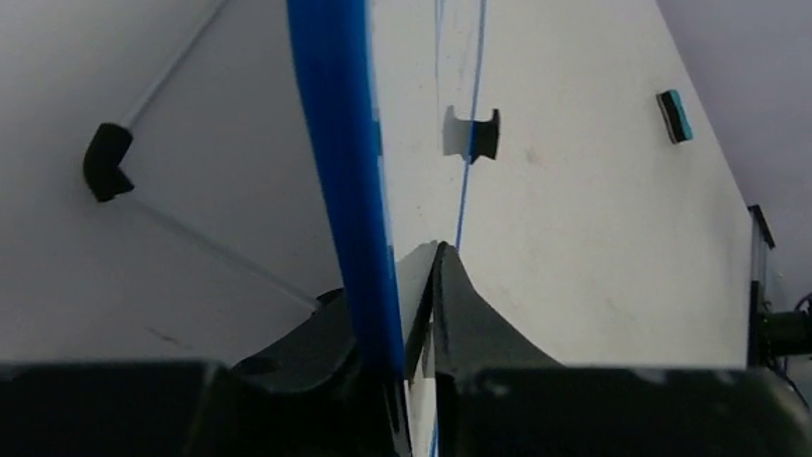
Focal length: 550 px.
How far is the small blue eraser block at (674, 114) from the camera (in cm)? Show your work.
True span ≈ 6.9 cm
Edge pixels: (666, 91), (683, 140)
Apparent span = √((683 - 666)² + (140 - 91)²) = 52 px
Distance = focal length · true span / apparent span = 550 · 6.9 / 52 = 73.0 cm
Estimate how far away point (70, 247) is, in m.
0.173
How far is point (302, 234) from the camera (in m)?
0.242
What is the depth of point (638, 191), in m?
0.582
